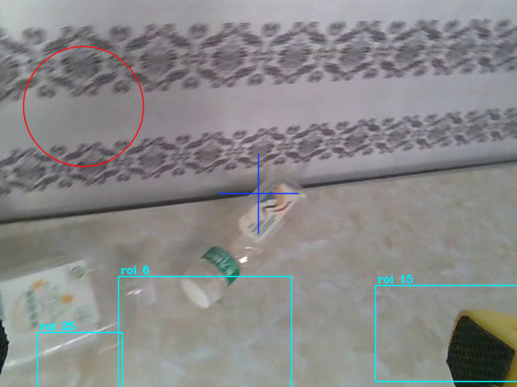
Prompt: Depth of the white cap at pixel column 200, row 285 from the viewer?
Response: From the look of it, the white cap at pixel column 200, row 285 is 42.2 cm from the camera.

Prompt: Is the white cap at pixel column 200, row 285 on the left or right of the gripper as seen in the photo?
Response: The lateral correction needed for the white cap at pixel column 200, row 285 is to the left.

